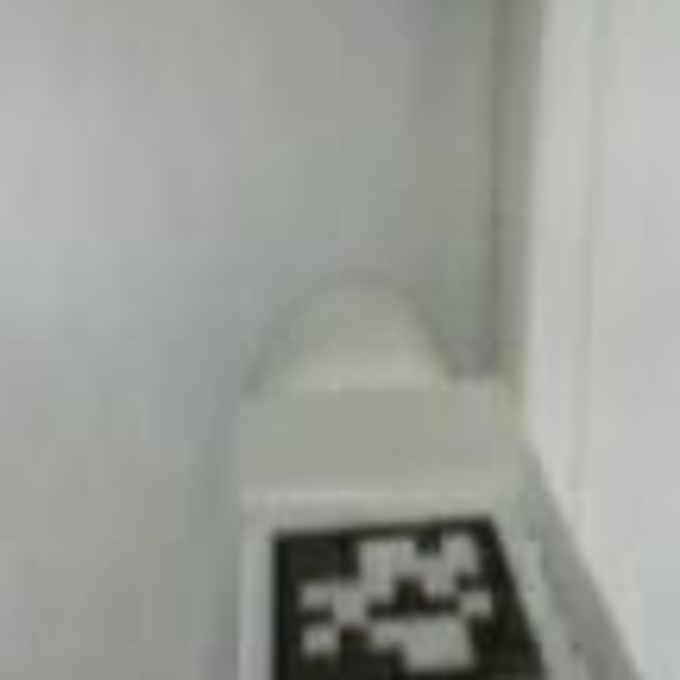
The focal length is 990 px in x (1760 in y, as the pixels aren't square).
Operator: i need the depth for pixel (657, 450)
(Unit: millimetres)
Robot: about 122 mm
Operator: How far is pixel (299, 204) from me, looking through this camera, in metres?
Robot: about 0.145 m
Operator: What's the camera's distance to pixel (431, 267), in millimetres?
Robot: about 146 mm
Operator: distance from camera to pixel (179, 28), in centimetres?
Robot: about 14.1 cm
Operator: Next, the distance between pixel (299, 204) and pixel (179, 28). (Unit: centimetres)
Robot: about 2.2 cm
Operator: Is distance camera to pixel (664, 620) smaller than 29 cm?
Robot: yes
